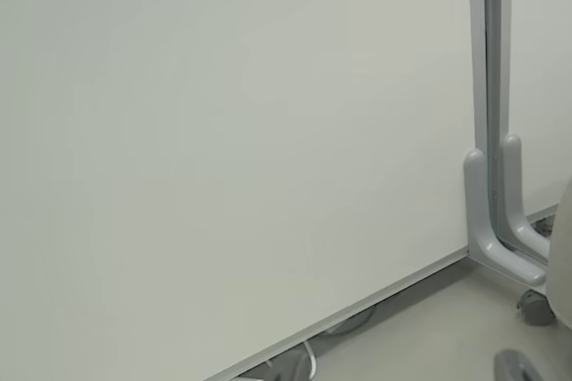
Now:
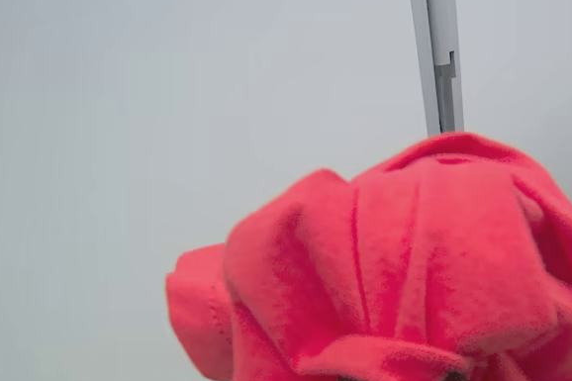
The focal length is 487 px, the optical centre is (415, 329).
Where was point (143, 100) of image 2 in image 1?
out of view
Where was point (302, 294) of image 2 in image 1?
moved
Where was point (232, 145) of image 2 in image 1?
[261, 12]
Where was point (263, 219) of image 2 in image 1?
moved
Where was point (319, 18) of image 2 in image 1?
out of view
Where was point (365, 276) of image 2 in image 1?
moved
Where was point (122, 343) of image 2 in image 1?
[137, 219]
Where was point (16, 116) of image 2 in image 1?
out of view
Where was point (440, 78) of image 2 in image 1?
out of view
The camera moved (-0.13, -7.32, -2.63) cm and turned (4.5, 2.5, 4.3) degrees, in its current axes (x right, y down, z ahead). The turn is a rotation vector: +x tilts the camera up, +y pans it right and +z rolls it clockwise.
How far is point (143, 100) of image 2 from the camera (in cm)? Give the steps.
In image 1: out of view, so can't triangulate
Depth by eye ≈ 47.5 cm
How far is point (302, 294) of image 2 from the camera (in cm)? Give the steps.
In image 1: it moved, so can't triangulate
Depth by eye ≈ 9.6 cm
